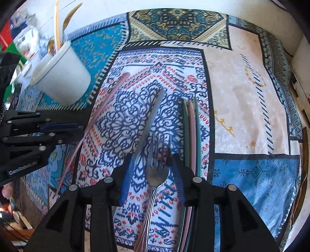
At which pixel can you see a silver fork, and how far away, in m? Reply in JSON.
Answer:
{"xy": [155, 178], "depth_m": 0.122}

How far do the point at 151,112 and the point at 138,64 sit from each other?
0.10 meters

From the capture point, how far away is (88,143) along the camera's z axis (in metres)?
0.15

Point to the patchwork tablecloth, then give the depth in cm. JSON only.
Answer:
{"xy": [242, 97], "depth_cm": 13.8}

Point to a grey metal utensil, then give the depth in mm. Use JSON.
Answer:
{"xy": [151, 120], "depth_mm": 144}

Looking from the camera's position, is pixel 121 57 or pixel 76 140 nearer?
pixel 76 140

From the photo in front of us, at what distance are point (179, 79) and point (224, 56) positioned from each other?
124mm

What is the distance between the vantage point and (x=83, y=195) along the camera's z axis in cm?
6.2

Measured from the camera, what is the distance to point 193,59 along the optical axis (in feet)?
0.57

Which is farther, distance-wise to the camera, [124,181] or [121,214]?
[121,214]

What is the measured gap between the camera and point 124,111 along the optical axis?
0.514 feet

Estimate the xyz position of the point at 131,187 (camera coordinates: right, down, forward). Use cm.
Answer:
(-2.3, 6.7, 12.2)

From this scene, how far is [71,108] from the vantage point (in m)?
0.18

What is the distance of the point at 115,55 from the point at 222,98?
0.723ft

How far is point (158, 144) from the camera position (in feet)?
0.44

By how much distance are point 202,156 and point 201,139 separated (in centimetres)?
2.0

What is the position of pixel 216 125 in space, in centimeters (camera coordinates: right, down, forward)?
(7.9, -0.3, 13.1)

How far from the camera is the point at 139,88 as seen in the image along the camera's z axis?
16.7 centimetres

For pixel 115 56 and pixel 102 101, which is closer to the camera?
pixel 102 101

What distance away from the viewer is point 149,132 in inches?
5.57
